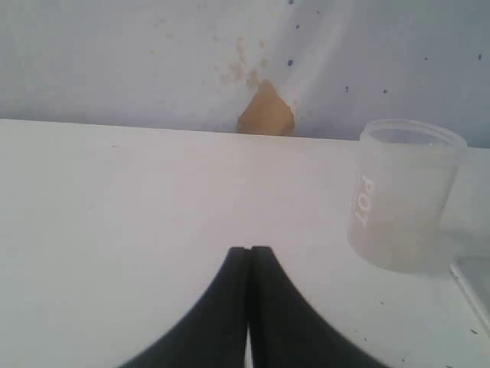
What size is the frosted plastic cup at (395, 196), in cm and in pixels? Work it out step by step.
Physical size ≈ 15.9 cm
Opposite edges: (373, 263), (420, 122)
Size in the image = sqrt((420 - 373)^2 + (263 - 122)^2) = 149 px
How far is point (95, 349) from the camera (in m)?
0.31
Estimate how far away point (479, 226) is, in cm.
48.4
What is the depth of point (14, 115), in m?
0.79
